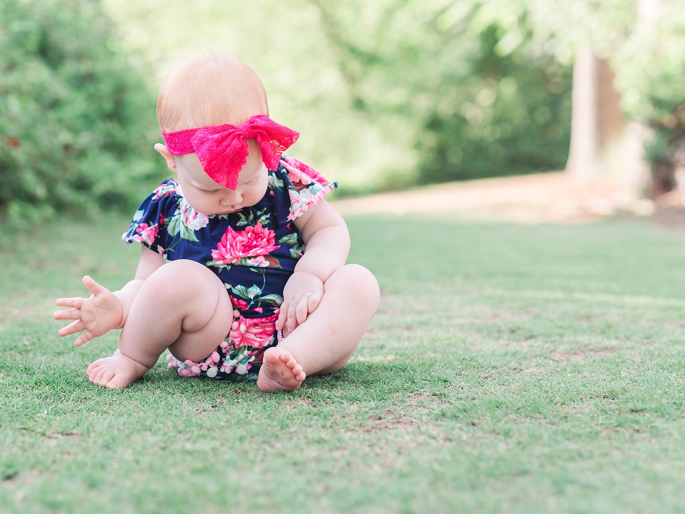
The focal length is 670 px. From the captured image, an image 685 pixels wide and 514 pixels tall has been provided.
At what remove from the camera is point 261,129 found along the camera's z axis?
69.7 inches

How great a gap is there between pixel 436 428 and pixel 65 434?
867 mm

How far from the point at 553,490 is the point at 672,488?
216 millimetres

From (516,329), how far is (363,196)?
11.7 metres

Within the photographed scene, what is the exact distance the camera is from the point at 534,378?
1.97 metres

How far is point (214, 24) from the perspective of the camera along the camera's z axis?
14853 millimetres

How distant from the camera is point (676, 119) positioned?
7451mm

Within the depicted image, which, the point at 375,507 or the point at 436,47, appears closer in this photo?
the point at 375,507

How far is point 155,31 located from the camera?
15415mm

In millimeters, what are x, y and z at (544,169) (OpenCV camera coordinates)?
(5460, -2355, 18136)

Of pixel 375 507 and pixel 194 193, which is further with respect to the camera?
pixel 194 193

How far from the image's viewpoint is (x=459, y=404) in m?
1.72

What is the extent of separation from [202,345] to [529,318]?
1.53 metres

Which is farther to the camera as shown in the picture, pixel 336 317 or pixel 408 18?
pixel 408 18

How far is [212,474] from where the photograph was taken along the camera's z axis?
4.33 feet

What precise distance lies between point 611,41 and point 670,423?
30.3 ft

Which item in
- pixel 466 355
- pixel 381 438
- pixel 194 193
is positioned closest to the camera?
pixel 381 438

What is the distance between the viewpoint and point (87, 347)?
2442 mm

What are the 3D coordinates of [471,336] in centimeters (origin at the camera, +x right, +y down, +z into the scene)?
(50, 31, 259)

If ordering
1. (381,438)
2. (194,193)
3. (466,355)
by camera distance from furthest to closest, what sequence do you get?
1. (466,355)
2. (194,193)
3. (381,438)

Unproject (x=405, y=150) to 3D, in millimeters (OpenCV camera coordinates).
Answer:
(1535, -2569, 16167)

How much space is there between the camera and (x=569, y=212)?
8.56 meters

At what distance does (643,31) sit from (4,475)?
8115 millimetres
